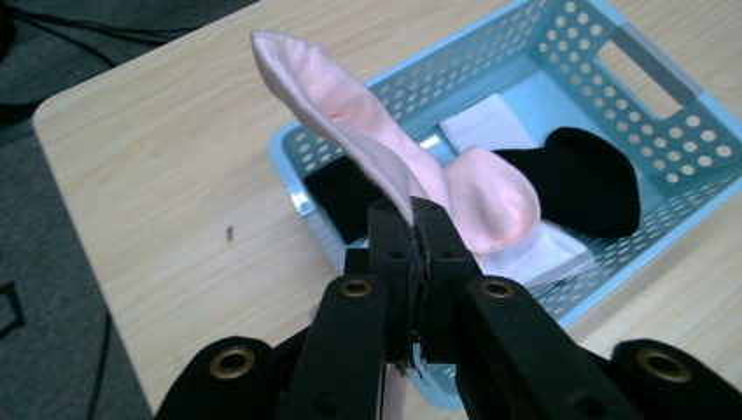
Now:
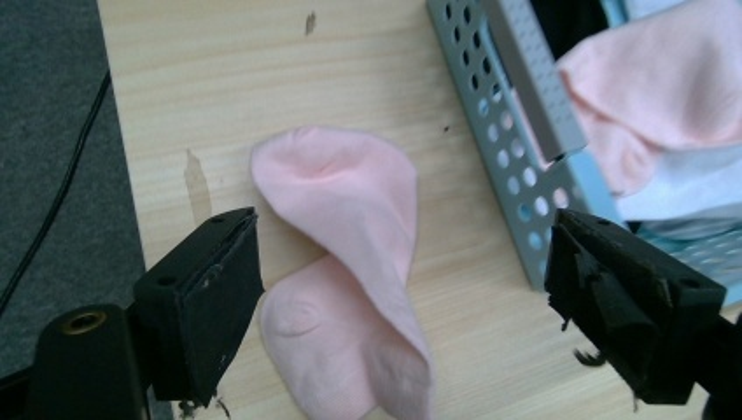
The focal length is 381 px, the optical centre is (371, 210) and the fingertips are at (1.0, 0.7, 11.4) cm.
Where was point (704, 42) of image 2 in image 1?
[471, 185]
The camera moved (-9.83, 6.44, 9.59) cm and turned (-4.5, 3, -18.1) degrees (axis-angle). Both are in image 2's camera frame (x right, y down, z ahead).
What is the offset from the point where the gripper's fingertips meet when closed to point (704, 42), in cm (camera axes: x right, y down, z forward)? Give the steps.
In image 1: (471, 185)
Lens distortion: small
Without the rotation = (471, 185) rotated by (4.5, -3, 18.1) degrees = (458, 185)
Parallax in x = 458 - 704 = -246 px
Pixels from centre = 458 - 371 = 87 px
Depth = (focal length * move right - pixels from centre * move ahead) / parallax = (381 * (-9.83) - 87 * 9.59) / (-246) = (-3745.23 - 834.33) / (-246) = -4579.56 / (-246) = 18.6 cm
Right of the camera: about 16.4 cm
Down from the camera: about -8.3 cm
From the fingertips = (right, down, depth) - fingertips = (16.4, -8.3, 18.6) - (1.0, 0.7, 11.4) = (15.4, -9.0, 7.2) cm
Would closing now pinch that exact spot? no
